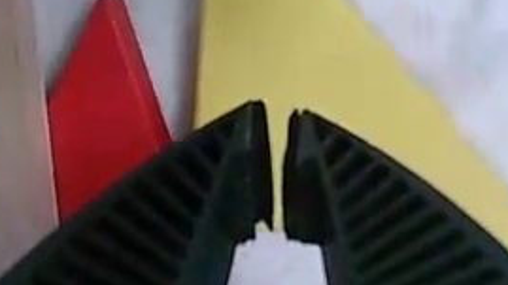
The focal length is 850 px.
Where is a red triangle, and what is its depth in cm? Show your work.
Position in the image: (104, 114)
Endpoints: (50, 116), (151, 82)
Apparent span = √((151 − 50)² + (116 − 82)²) = 107 px
Physical span ≈ 2.0 cm
Distance = focal length × physical span ÷ apparent span = 850 × 2.0 ÷ 107 = 15.9 cm
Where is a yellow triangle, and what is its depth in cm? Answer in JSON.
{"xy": [286, 44], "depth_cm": 15.4}
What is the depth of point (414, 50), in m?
0.162
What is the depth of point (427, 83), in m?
0.162
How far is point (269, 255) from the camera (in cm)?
16.9
